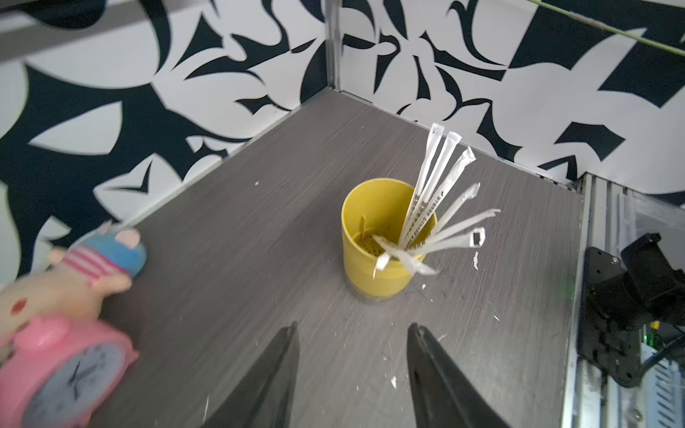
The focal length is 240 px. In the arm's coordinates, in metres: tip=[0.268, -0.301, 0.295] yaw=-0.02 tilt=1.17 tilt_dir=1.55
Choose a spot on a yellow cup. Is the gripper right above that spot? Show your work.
Yellow cup: pixel (370, 276)
Going straight down, the gripper lands at: (346, 395)
Gap right in the picture ~ 0.029 m
Gap up in the picture ~ 0.104 m
Picture right, in the arm's axes = (cos(yaw), sin(yaw)) = (cos(-0.02), sin(-0.02)) = (1.000, -0.020)
Picture up, in the arm's axes = (-sin(yaw), cos(yaw)) = (0.020, 1.000)
Move = gap right * picture right + gap up * picture up = 0.029 * (1.000, -0.020) + 0.104 * (0.020, 1.000) = (0.031, 0.103) m
Target = tip + move = (0.268, -0.301) + (0.031, 0.103) = (0.299, -0.198) m
Distance to move = sqrt(0.031**2 + 0.103**2) = 0.108 m
Lined up (within 0.02 m)? 0.108 >= 0.02, so no
